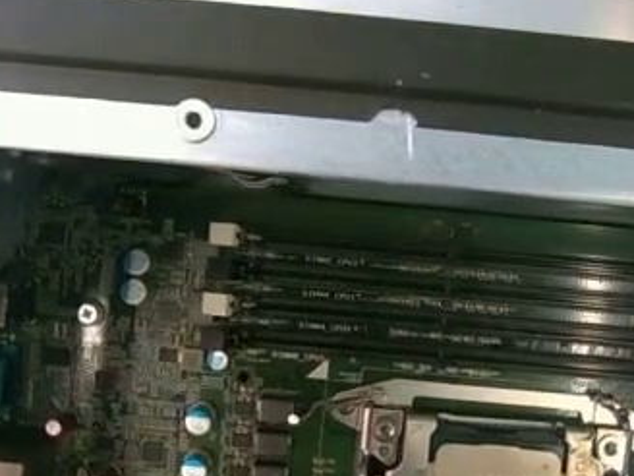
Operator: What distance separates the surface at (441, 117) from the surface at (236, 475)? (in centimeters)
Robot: ~17.7 centimeters
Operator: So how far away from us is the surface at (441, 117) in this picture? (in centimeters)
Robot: ~9.0 centimeters
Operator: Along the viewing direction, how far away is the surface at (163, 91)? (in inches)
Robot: ~3.5 inches
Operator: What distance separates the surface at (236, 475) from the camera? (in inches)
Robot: ~9.4 inches
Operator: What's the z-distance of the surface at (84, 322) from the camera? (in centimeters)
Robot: ~23.6 centimeters
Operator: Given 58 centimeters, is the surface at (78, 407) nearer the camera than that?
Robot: yep
